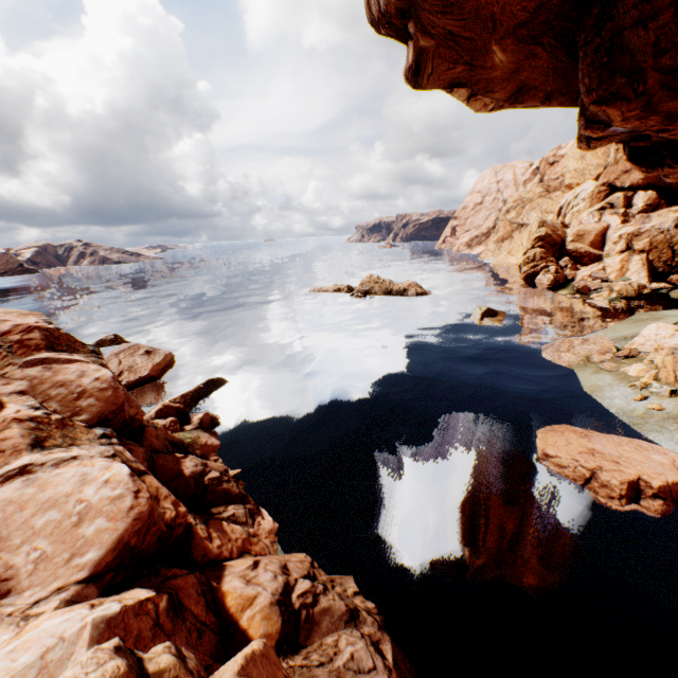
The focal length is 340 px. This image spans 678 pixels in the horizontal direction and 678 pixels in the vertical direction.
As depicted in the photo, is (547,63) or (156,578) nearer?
(156,578)

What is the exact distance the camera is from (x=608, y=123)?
53.2 feet

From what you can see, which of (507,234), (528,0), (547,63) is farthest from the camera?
(507,234)

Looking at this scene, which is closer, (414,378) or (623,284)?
(414,378)

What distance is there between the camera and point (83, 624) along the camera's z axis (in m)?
4.02

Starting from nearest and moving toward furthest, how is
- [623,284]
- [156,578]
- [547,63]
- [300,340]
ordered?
[156,578] → [547,63] → [300,340] → [623,284]

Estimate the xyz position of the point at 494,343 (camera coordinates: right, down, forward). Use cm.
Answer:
(1127, 35, 2461)

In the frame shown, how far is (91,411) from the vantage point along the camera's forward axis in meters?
8.48

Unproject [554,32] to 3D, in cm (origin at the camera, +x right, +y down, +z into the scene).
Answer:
(1108, -1576, 1742)

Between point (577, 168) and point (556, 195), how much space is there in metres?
6.27

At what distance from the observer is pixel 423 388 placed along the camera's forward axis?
1853cm

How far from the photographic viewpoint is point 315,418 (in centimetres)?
1608

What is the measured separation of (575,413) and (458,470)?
287 inches

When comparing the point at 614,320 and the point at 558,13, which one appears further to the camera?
the point at 614,320

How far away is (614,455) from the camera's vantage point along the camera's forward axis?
39.1 ft

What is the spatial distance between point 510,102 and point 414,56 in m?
6.77

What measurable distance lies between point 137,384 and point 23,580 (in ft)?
56.8

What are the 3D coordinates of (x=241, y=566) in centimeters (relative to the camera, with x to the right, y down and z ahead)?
(-209, 485, 723)

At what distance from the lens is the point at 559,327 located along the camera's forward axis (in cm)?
2745

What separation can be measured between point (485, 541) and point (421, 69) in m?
25.9

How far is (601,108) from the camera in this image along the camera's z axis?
50.9 feet

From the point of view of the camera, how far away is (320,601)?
6.89m

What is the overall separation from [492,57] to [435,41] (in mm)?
3306
